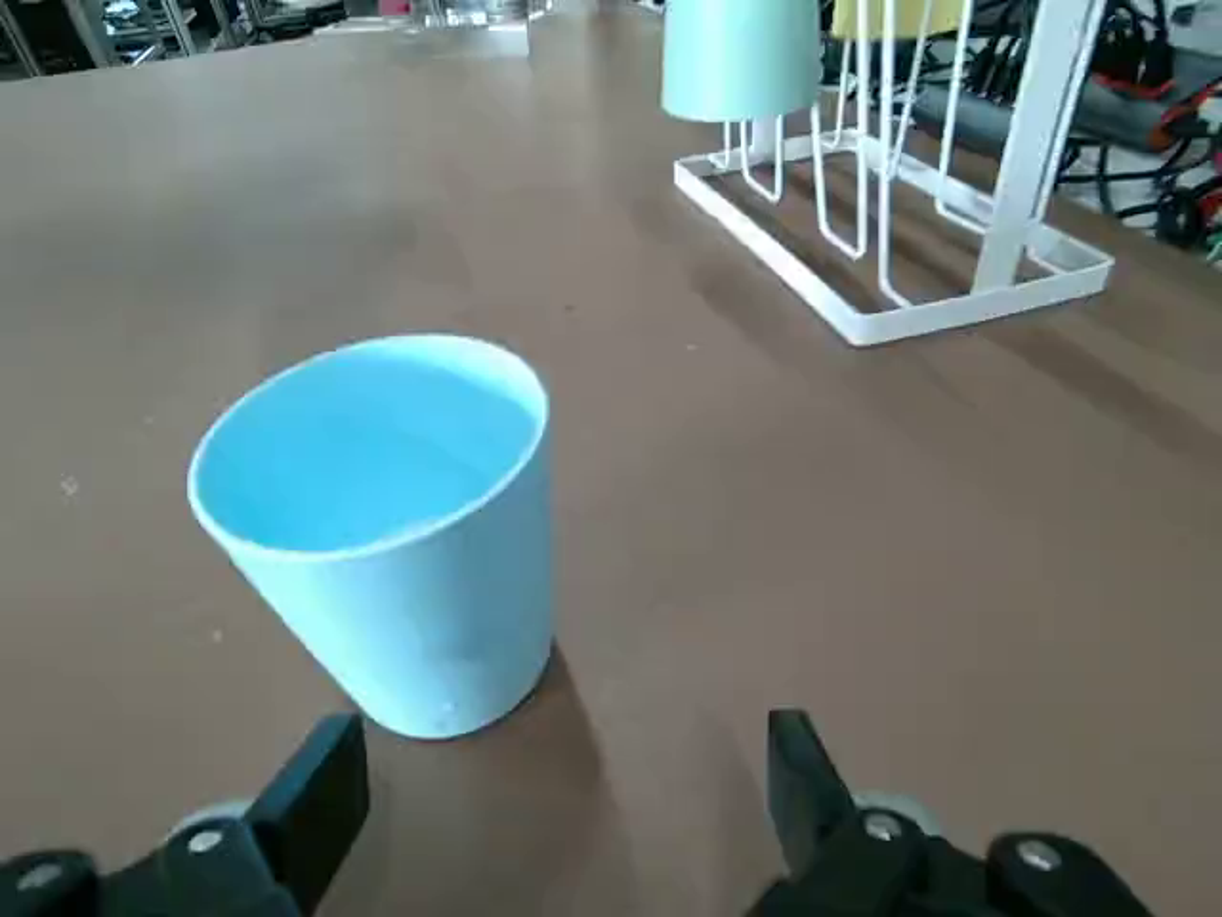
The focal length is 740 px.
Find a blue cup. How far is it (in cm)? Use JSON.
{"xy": [371, 486], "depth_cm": 19.9}
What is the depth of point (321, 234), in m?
0.464
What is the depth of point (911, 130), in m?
0.537
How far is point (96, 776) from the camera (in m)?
0.192
